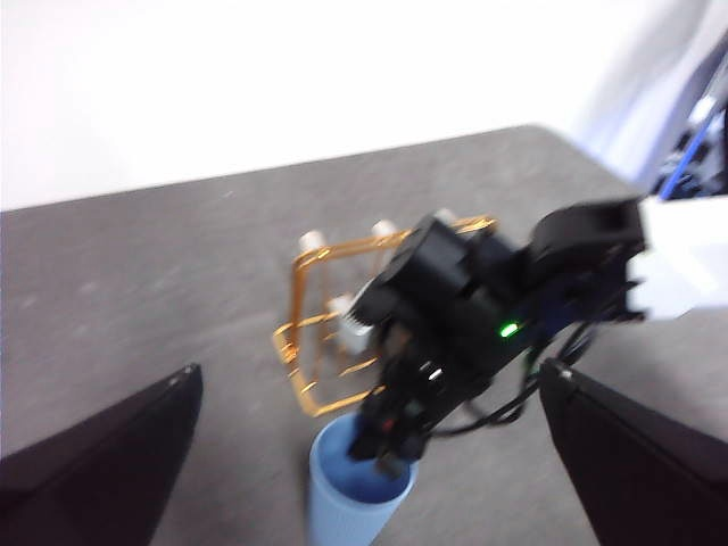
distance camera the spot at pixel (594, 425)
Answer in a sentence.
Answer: The estimated depth of the spot at pixel (594, 425) from the camera is 11 centimeters.
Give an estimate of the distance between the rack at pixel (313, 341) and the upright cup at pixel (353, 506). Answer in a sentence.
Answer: Between the rack at pixel (313, 341) and the upright cup at pixel (353, 506), the distance is 27 centimeters.
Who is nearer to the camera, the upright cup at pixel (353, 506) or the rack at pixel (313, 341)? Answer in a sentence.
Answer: Comparing how far the upright cup at pixel (353, 506) and the rack at pixel (313, 341) are from the camera, the nearer is the upright cup.
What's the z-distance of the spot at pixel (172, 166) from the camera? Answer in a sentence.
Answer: From the lens, the spot at pixel (172, 166) is about 81 centimeters away.
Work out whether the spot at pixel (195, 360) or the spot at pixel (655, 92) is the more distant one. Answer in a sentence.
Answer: Given the spot at pixel (195, 360) and the spot at pixel (655, 92), the farther one from the lens is the spot at pixel (655, 92).
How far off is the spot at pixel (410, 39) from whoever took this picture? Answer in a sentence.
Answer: The estimated depth of the spot at pixel (410, 39) from the camera is 87 centimeters.
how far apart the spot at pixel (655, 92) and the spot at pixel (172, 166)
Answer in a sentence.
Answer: Measured in 3D, the distance from the spot at pixel (655, 92) to the spot at pixel (172, 166) is 120 centimeters.
